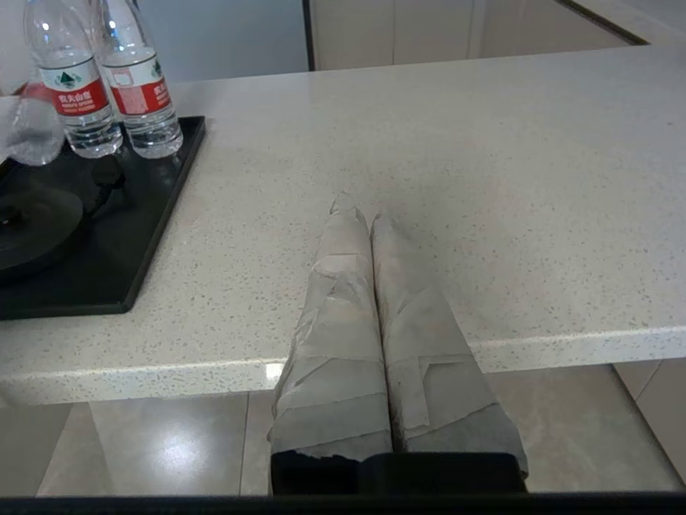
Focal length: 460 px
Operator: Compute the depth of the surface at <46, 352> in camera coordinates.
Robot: Looks like 359 mm.
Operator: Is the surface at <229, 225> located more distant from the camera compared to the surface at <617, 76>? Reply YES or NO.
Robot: NO
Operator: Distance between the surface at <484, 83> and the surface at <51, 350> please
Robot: Just about 660 mm.
